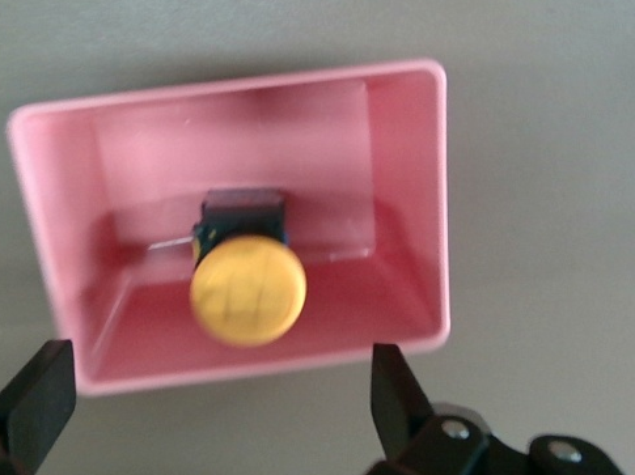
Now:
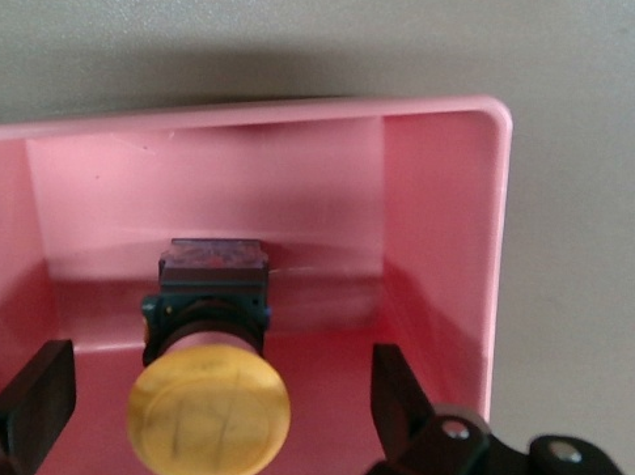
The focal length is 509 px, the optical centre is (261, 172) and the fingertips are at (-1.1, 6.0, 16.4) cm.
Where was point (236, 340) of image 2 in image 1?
[265, 238]
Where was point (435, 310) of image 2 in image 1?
[410, 231]
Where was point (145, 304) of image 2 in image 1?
[197, 228]
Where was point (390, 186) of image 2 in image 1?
[373, 140]
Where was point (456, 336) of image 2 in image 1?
[424, 250]
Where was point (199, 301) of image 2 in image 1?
[234, 226]
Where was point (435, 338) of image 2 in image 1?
[411, 254]
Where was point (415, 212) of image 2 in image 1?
[392, 157]
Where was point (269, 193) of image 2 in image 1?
[281, 150]
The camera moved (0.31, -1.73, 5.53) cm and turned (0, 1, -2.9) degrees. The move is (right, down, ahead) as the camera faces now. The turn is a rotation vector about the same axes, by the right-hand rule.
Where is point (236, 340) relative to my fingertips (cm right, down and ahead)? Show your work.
In image 1: (265, 238)
Lens distortion: small
Corrected for the turn = (265, 238) rotated by (0, -1, 2.9) degrees = (253, 238)
Parallax in y = 238 - 340 = -102 px
Pixels from centre = 238 - 172 = 66 px
Depth = (focal length * move down - pixels from centre * move ahead) / parallax = (509 * (-1.73) - 66 * 5.53) / (-102) = (-880.57 - 364.98) / (-102) = -1245.55 / (-102) = 12.2 cm
Right of the camera = (x - centre x) * depth / focal length = (236 - 261) * 12.2 / 509 = -0.6 cm
Down from the camera = (y - centre y) * depth / focal length = (340 - 172) * 12.2 / 509 = 4.0 cm
Offset = (right, down, depth) - fingertips = (-0.6, 4.0, 12.2) - (-1.1, 6.0, 16.4) = (0.5, -2.0, -4.2) cm
Between the fingers? no
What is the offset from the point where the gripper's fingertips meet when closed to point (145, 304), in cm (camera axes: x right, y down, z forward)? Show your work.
In image 1: (197, 228)
Lens distortion: small
Corrected for the turn = (197, 228) rotated by (0, -1, 2.9) degrees = (185, 225)
Parallax in y = 225 - 304 = -79 px
Pixels from centre = 225 - 172 = 53 px
Depth = (focal length * move down - pixels from centre * move ahead) / parallax = (509 * (-1.73) - 53 * 5.53) / (-79) = (-880.57 - 293.09) / (-79) = -1173.66 / (-79) = 14.9 cm
Right of the camera = (x - centre x) * depth / focal length = (145 - 261) * 14.9 / 509 = -3.4 cm
Down from the camera = (y - centre y) * depth / focal length = (304 - 172) * 14.9 / 509 = 3.9 cm
Offset = (right, down, depth) - fingertips = (-3.4, 3.9, 14.9) - (-1.1, 6.0, 16.4) = (-2.3, -2.1, -1.5) cm
Between the fingers? no
